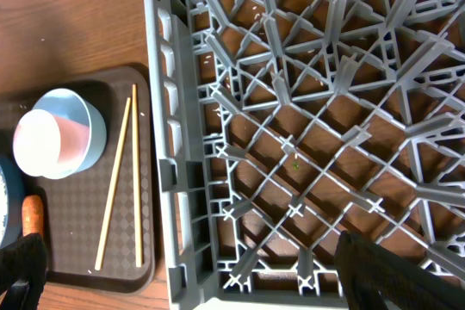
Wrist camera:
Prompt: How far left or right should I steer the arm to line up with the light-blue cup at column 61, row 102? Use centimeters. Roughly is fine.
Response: 18 cm left or so.

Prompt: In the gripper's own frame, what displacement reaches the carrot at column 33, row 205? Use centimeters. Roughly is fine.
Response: The gripper should go 24 cm left, 17 cm down and 27 cm forward.

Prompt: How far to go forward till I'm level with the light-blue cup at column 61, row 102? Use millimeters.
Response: 302 mm in the pointing direction.

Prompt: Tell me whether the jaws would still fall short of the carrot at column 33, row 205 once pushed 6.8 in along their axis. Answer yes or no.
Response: Yes.

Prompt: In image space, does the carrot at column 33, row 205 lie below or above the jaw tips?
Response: In the frame, the carrot at column 33, row 205 is above the jaw tips.

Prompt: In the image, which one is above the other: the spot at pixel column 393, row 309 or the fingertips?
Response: In the image, the fingertips are above the spot at pixel column 393, row 309.

